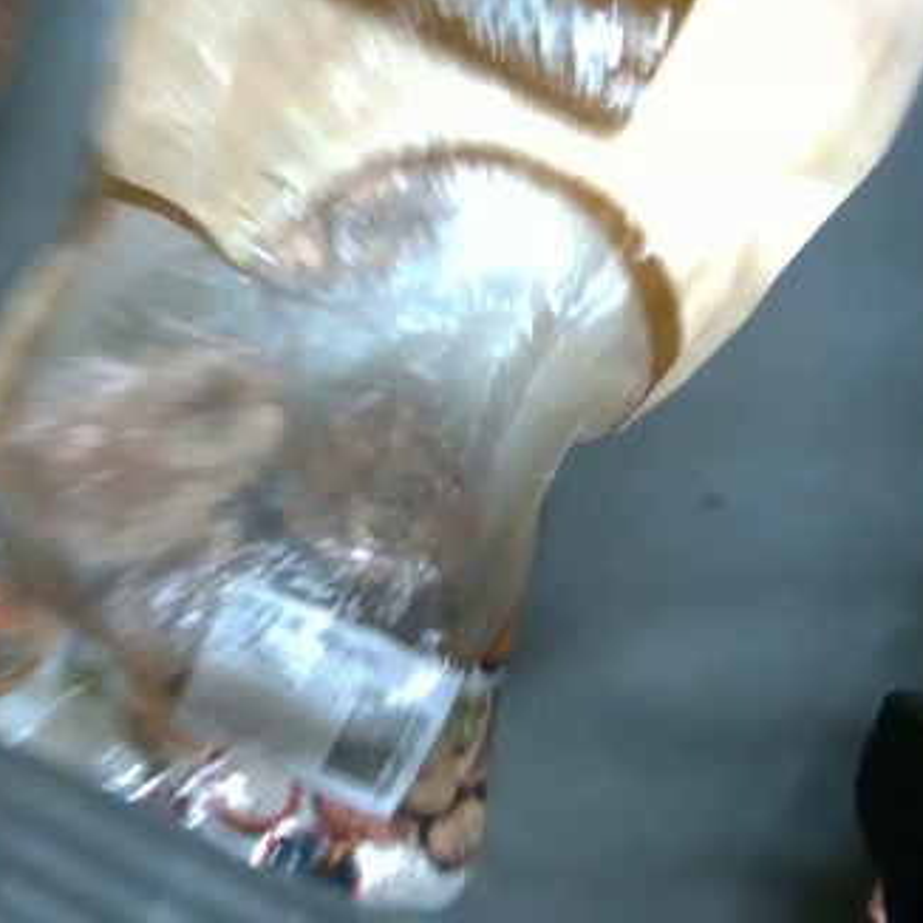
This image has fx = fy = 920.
Relative to my fingertips, how far to the side is the small code at pixel column 383, row 734? Answer: Right: 0.2 cm.
The small code at pixel column 383, row 734: how far in front of the fingers, along the direction the hand points? Answer: 6.9 cm.
